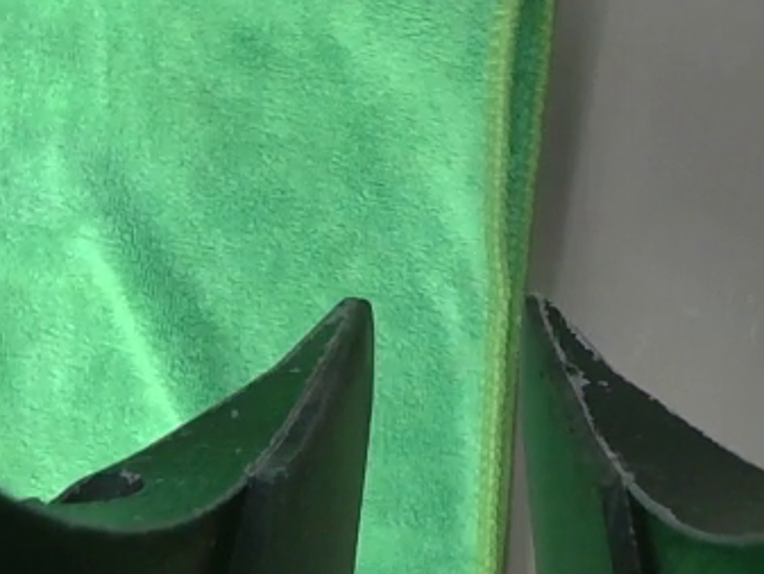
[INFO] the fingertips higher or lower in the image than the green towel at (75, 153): lower
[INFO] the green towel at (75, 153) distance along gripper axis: 7.9 cm
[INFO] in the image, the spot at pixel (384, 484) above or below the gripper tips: below
